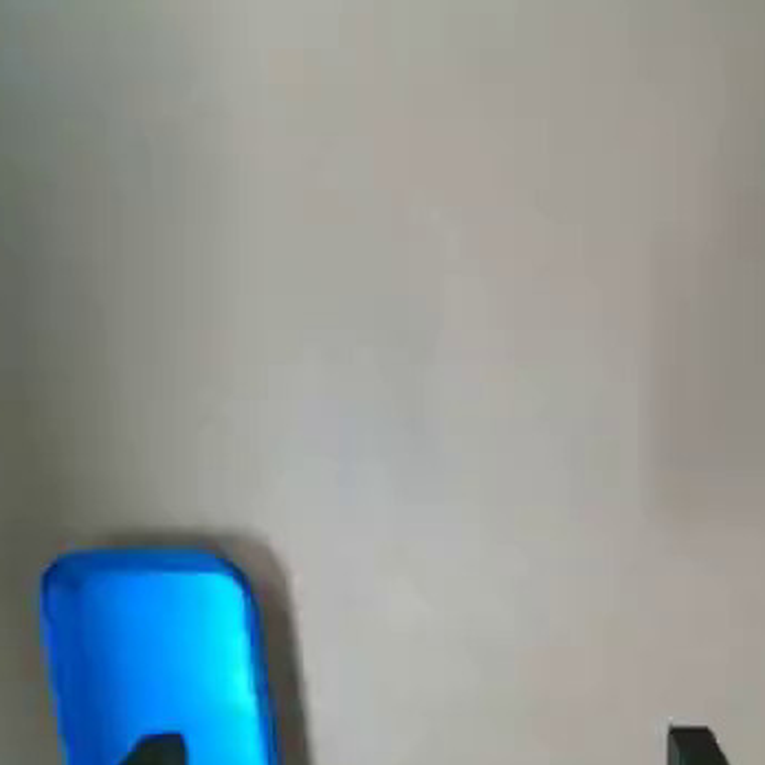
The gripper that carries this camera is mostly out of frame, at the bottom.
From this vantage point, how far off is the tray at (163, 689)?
304 mm

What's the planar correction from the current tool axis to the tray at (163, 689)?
left by 106 mm, down by 52 mm

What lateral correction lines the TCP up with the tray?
left by 106 mm

